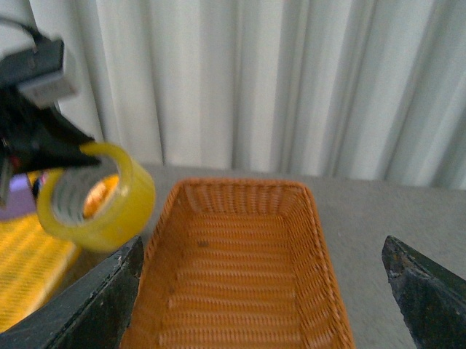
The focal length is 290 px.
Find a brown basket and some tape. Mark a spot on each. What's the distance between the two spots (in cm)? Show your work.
Brown basket: at (238, 275), depth ~ 41.3 cm
Tape: at (125, 214), depth ~ 27.4 cm
Offset across the image ~ 15.1 cm
Depth offset = 41.3 - 27.4 = 13.9 cm
Straight-line distance = sqrt(offset across the image**2 + depth offset**2) = sqrt(15.1**2 + 13.9**2) = 20.5 cm
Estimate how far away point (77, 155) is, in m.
0.281
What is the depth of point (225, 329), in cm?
34.2
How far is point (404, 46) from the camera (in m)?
0.532
